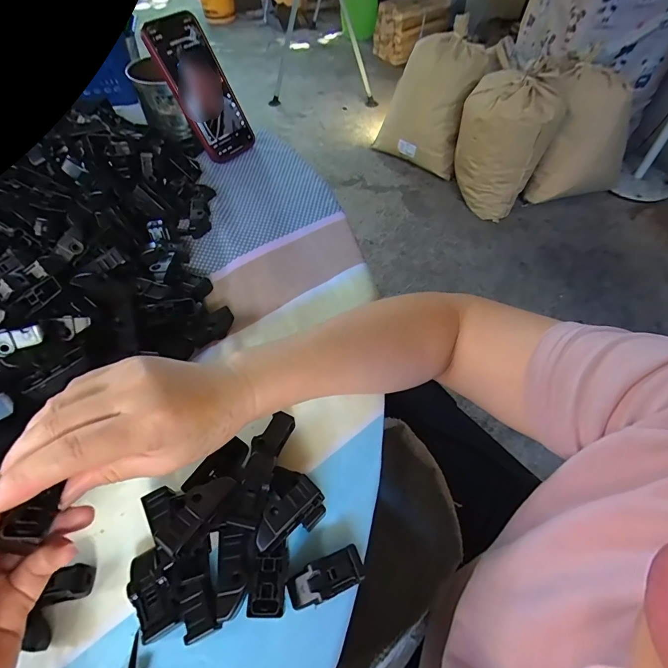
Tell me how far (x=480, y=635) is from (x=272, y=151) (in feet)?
1.900

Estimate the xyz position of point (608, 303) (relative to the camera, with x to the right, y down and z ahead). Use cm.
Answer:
(108.7, -12.3, 147.6)

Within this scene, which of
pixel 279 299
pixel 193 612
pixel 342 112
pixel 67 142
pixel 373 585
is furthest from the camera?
pixel 342 112

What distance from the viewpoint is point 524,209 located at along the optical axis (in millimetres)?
1717

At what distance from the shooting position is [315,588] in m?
0.232

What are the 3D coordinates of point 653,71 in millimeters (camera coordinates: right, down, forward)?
(1507, -1240, 1756)

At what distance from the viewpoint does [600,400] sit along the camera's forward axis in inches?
8.71

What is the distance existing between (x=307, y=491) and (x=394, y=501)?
1.281 ft

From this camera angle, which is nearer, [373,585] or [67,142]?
[67,142]

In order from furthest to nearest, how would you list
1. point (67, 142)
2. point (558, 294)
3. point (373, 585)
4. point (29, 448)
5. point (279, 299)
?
point (558, 294) > point (373, 585) > point (67, 142) > point (279, 299) > point (29, 448)

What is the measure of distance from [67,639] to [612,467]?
0.338 meters

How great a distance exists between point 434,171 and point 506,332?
5.887 ft

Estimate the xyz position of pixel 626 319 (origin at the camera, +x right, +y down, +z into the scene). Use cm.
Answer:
(116.8, -5.8, 149.0)

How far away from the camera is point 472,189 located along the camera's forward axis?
1.667m

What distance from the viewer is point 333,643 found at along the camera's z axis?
23.3cm

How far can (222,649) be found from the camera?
0.227 meters

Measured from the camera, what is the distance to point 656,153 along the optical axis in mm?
1793

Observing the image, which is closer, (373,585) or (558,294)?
(373,585)

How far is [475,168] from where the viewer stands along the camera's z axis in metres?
1.606

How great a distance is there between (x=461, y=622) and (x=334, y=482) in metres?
0.136

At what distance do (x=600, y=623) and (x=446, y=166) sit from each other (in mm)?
1903

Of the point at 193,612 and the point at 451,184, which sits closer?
the point at 193,612

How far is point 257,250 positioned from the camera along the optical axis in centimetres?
41.6
